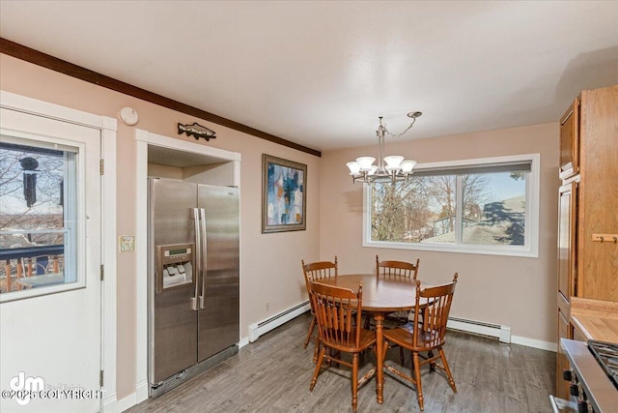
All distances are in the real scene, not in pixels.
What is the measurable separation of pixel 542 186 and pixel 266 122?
121 inches

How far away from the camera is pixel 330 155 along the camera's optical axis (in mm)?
4617

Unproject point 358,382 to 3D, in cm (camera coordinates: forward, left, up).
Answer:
(233, -39, -139)

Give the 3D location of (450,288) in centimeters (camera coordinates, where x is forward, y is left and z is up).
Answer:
(229, -109, -64)

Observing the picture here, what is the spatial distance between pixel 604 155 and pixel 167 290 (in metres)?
3.15

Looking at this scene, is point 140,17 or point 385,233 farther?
point 385,233

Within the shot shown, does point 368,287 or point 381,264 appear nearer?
point 368,287

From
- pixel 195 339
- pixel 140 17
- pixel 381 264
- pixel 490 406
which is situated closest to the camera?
pixel 140 17

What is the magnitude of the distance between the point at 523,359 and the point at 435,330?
4.61 ft

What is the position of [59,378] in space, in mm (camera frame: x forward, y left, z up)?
(1909, 1611, -1110)

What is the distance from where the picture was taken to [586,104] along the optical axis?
1756mm

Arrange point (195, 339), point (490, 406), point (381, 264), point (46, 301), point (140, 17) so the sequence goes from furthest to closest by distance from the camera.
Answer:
point (381, 264) → point (195, 339) → point (490, 406) → point (46, 301) → point (140, 17)

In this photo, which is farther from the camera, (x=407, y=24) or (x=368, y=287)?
(x=368, y=287)

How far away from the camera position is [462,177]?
3.74 m

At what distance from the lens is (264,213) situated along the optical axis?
3605 millimetres

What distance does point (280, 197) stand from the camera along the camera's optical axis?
12.8 ft

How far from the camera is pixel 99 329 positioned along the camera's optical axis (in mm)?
2102

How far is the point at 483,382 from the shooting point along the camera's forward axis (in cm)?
257

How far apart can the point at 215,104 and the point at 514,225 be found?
11.6 feet

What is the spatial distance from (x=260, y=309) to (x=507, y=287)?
2.89 meters

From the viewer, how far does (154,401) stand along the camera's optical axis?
231cm

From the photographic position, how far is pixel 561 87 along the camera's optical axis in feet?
7.45

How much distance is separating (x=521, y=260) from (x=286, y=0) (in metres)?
3.54
